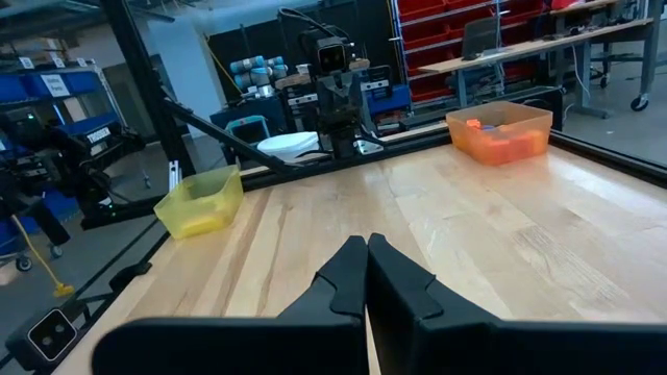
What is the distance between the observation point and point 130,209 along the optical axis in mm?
789

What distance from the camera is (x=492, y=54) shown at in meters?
3.149

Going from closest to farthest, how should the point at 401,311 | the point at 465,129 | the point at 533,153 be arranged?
the point at 401,311, the point at 533,153, the point at 465,129

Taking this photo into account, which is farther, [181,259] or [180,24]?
[180,24]

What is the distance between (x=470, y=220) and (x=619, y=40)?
4.010 m

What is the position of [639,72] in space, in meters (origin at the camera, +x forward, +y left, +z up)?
(3.740, -3.399, 1.309)

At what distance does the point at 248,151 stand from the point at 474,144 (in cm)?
45.7

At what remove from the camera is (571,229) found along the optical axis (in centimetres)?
37.3

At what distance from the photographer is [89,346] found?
15.09 inches

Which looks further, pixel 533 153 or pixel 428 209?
pixel 533 153

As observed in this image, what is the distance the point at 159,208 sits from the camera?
590 millimetres

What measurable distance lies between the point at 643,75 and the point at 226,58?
4007mm

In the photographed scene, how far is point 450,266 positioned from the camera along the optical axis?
365 mm

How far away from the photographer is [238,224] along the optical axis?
60.6 centimetres

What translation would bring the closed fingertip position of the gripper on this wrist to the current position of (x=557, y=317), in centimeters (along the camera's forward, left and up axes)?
(16.6, -17.2, -8.6)

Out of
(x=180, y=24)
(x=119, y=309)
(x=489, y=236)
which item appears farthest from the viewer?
(x=180, y=24)

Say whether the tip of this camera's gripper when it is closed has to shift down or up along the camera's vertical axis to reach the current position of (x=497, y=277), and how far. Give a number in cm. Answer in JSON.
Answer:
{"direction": "down", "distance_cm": 6.8}

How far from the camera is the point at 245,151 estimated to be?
732 mm

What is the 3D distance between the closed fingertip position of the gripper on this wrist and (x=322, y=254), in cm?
34.6

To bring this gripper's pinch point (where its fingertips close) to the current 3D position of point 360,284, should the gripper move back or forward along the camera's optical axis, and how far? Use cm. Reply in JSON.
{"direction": "back", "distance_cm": 3.9}

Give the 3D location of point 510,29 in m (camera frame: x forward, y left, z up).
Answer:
(3.613, -1.891, 1.724)

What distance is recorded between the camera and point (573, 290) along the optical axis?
296mm

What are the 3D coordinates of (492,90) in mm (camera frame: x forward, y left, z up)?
(3488, -1635, 1032)

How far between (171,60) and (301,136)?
3274mm

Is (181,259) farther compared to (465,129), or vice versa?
(465,129)

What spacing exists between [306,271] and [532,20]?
4.245 meters

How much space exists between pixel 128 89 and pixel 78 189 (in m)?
3.812
